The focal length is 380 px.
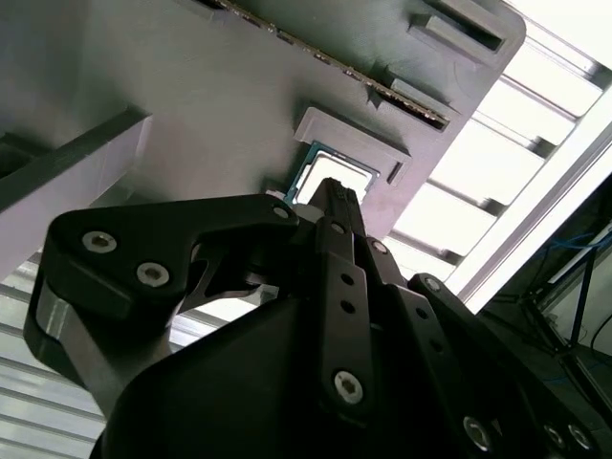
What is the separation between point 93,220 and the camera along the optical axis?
0.080m

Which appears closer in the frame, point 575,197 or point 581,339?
point 575,197

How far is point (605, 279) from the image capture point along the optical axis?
1123mm

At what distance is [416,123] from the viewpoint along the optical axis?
166 mm

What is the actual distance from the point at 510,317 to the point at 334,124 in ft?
4.314

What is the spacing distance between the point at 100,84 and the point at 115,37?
0.078 ft

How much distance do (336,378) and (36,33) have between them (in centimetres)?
20.3

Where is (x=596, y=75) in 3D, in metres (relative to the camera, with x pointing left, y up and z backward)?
(-0.141, 0.074, -0.181)

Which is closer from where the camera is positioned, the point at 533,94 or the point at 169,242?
the point at 169,242

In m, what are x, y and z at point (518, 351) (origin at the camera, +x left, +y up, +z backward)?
(-0.838, -0.487, -1.472)

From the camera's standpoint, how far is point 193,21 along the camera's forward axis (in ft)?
0.548

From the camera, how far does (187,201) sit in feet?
0.334

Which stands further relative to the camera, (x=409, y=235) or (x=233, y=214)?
(x=409, y=235)

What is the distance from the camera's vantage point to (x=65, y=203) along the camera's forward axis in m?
0.138

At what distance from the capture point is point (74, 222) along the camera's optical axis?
7.7cm

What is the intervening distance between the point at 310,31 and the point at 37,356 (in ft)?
0.515

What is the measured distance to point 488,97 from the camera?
18.7cm
